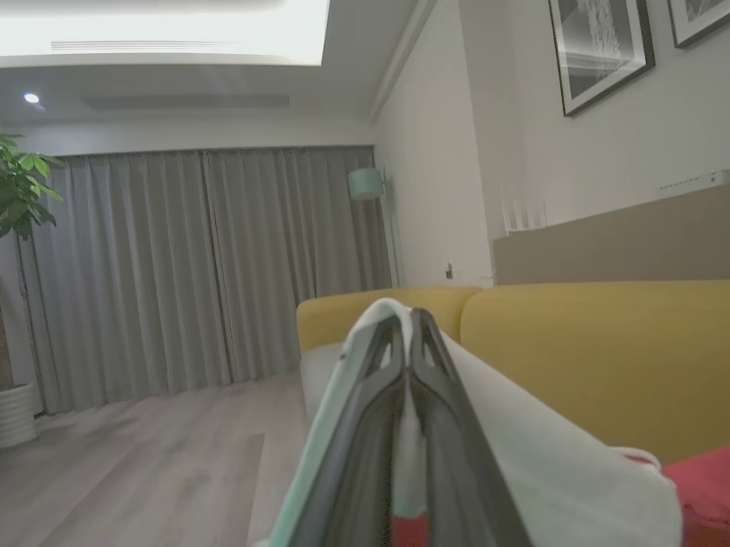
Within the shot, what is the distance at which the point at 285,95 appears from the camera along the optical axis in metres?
3.289

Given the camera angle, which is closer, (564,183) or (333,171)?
(564,183)

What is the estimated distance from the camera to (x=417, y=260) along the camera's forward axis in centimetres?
288.4

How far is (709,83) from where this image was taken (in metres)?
0.981

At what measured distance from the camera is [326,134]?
3665 millimetres

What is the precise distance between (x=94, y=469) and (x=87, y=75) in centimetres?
259.5

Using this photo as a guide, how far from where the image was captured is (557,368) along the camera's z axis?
91.8 cm

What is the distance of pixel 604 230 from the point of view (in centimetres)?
112.1

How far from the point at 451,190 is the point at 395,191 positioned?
116.6 cm

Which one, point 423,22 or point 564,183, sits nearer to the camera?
point 564,183

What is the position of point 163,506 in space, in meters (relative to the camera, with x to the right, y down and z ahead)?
(-0.779, 0.901, 1.447)

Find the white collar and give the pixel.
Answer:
(527, 463)

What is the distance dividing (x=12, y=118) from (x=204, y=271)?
6.264 feet

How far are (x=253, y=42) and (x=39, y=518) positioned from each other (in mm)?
2909

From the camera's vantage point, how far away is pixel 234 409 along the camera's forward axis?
2573 mm

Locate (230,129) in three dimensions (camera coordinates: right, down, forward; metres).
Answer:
(-1.187, -1.288, 3.496)

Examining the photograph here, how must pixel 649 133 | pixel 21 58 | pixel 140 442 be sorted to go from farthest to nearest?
pixel 21 58 → pixel 140 442 → pixel 649 133

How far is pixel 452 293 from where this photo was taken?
1689 mm
